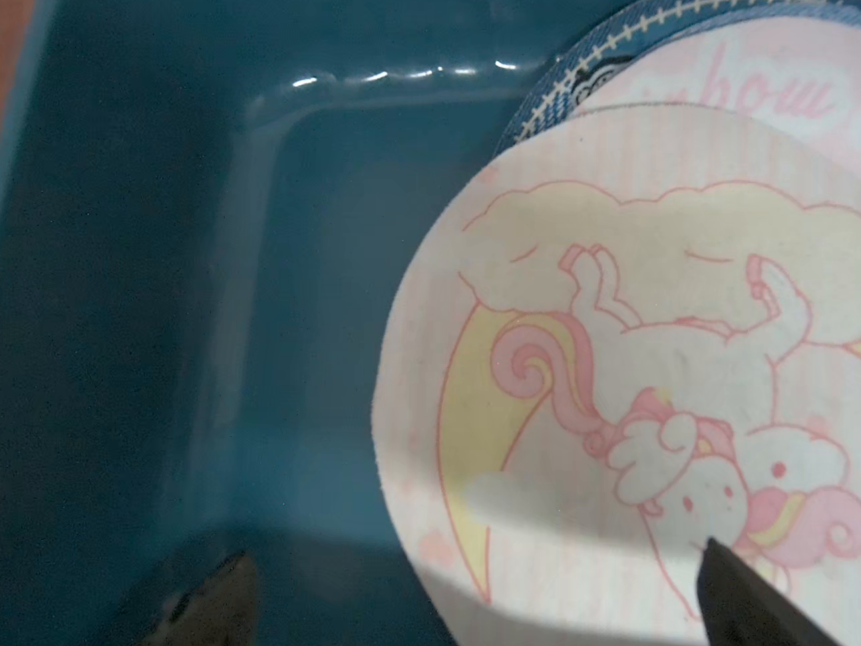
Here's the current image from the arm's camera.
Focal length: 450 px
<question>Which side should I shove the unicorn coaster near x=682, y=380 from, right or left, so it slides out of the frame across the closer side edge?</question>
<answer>left</answer>
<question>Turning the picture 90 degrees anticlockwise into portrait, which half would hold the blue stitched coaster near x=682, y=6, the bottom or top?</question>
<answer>top</answer>
